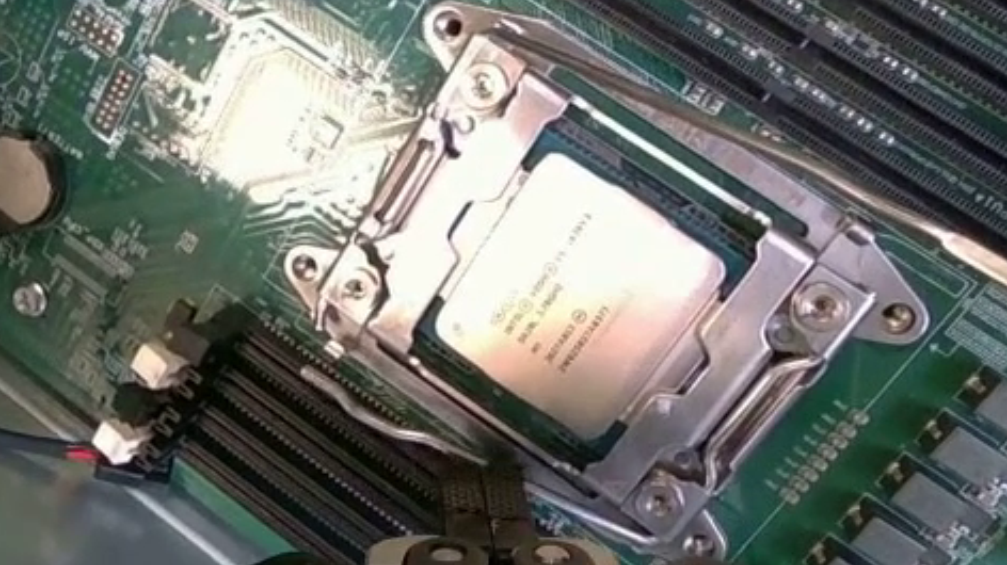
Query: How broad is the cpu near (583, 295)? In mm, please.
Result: 37mm
